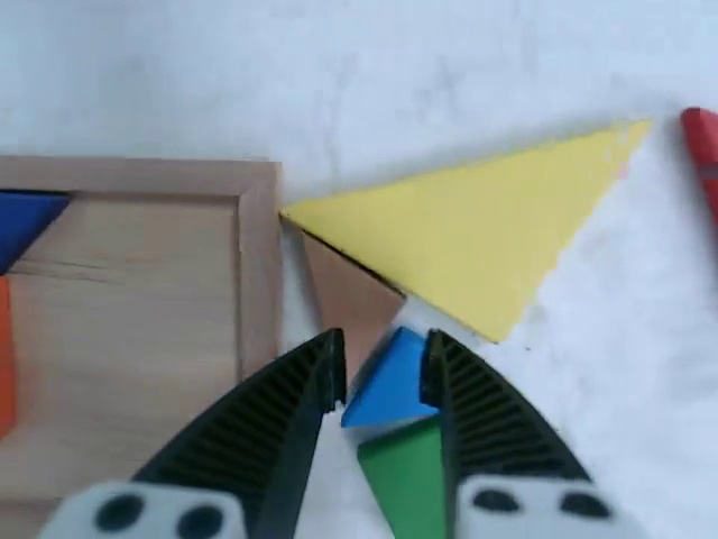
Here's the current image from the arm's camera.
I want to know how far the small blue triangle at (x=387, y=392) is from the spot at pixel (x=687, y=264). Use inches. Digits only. 3.5
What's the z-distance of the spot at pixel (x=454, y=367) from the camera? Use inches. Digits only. 4.3
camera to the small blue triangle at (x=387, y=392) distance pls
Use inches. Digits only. 5.7
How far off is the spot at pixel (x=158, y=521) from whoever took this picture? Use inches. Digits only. 2.8
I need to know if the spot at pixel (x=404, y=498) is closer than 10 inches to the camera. yes
